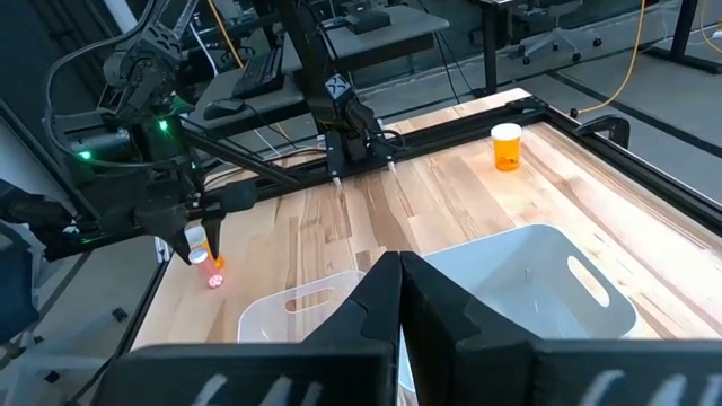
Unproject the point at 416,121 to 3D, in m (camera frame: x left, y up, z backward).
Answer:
(-0.108, 0.188, -0.828)

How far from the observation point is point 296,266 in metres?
0.53

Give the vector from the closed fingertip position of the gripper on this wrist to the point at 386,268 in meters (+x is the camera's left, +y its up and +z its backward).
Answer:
(0.006, 0.003, 0.019)

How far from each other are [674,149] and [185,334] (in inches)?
95.13

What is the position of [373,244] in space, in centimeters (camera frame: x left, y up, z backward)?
(-0.7, -5.8, -53.2)

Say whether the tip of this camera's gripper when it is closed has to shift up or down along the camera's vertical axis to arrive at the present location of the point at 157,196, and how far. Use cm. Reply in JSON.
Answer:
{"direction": "up", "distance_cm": 2.7}

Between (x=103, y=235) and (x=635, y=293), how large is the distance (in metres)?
0.88

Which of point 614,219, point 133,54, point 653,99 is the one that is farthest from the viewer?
point 653,99

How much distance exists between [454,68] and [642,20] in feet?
6.10

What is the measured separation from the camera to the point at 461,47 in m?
3.75

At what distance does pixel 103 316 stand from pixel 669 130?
10.751ft

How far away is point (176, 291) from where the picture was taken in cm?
54.6

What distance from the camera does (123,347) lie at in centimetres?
47.7

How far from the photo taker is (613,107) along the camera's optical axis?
2.44m

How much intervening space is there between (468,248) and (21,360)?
1931 millimetres

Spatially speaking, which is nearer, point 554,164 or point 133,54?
point 133,54

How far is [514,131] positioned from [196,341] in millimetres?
548

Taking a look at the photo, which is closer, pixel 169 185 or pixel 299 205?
pixel 169 185

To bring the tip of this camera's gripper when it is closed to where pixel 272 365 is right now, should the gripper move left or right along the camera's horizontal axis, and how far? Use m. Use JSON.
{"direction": "left", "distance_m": 0.020}

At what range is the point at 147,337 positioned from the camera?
0.48m

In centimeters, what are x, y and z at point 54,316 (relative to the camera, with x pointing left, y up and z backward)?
(171.3, -60.9, -196.6)

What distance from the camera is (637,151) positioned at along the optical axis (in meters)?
1.98

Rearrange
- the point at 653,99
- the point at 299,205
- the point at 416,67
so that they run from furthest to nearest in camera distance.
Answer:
the point at 416,67 → the point at 653,99 → the point at 299,205

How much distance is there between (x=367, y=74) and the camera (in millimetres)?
3546

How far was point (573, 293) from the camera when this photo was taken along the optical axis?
354 mm

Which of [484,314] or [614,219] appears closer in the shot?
[484,314]

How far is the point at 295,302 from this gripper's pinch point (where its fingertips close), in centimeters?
31.8
